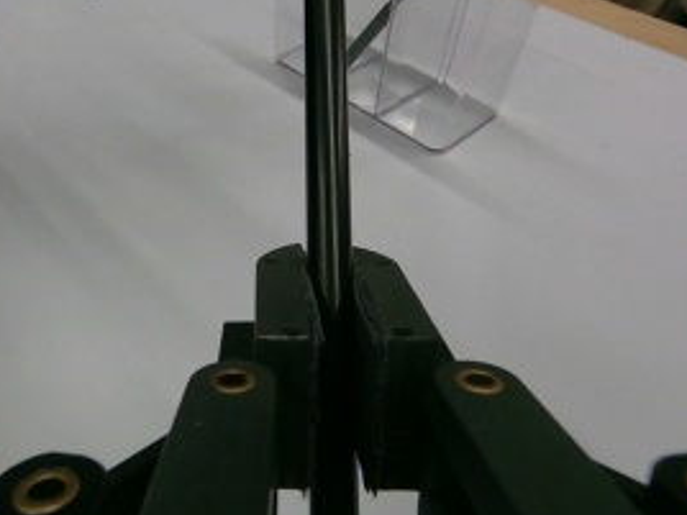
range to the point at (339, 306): 0.081 meters
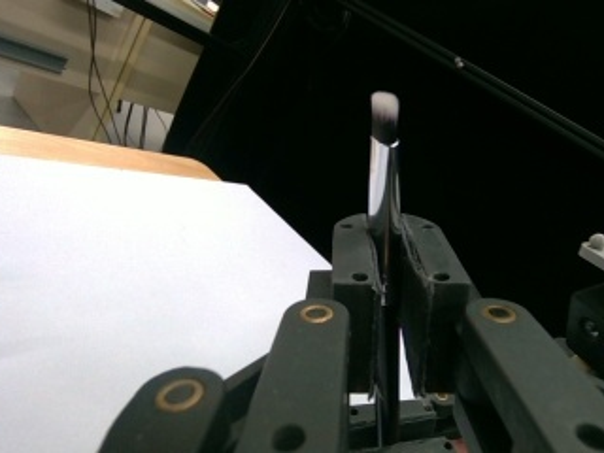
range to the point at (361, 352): 0.081 meters
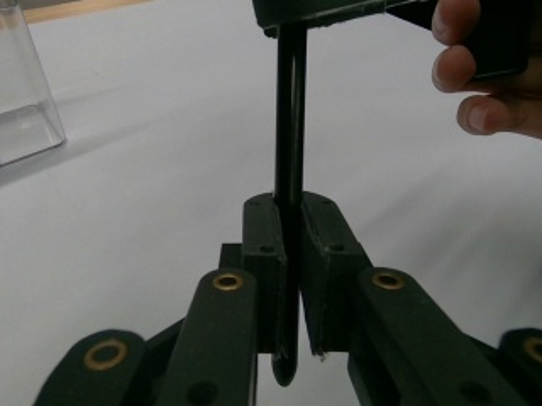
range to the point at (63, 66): 0.298 meters
